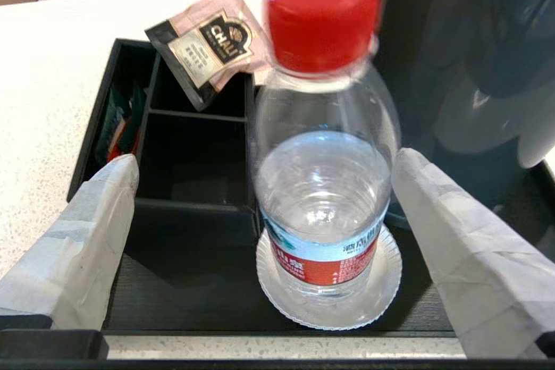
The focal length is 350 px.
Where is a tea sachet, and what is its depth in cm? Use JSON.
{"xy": [208, 45], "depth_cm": 31.9}
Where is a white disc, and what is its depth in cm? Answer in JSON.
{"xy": [372, 301], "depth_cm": 24.6}
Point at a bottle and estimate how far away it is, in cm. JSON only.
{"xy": [325, 200], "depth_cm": 13.8}
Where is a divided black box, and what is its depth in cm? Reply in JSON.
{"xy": [192, 157], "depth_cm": 31.5}
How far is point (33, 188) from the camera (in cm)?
36.5
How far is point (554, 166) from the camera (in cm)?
30.4
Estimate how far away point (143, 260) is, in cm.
29.3
